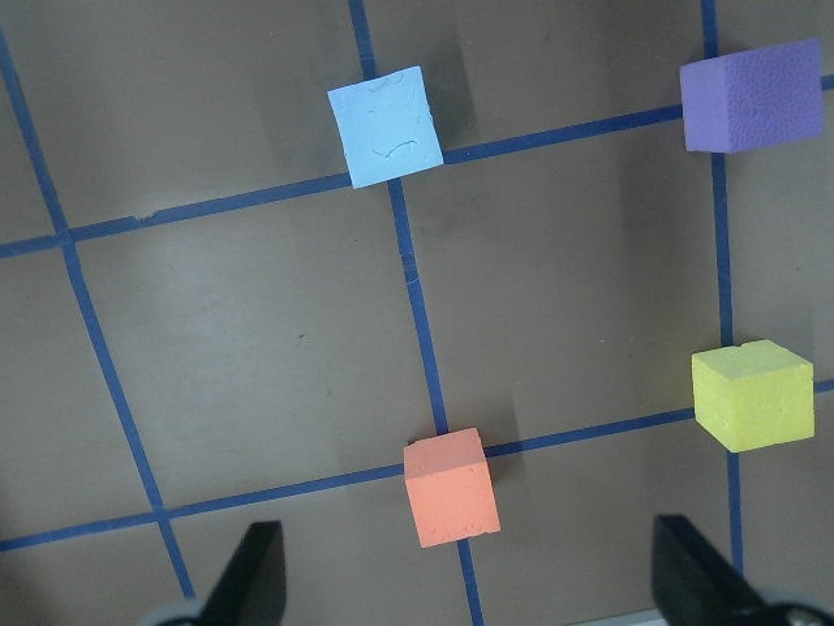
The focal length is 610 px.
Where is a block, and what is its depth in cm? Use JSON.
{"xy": [757, 98], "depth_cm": 37.4}
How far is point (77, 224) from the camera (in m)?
0.441
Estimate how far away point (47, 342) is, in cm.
46.4
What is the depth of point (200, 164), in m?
0.433
